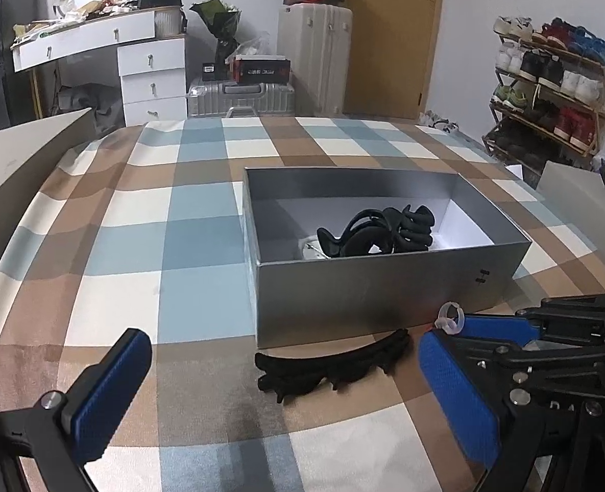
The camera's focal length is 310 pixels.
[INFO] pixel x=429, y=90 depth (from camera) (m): 2.12
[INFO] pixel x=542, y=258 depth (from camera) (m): 0.27
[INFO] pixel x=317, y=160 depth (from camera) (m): 0.38
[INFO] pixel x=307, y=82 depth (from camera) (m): 1.43
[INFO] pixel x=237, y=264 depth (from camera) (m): 0.22
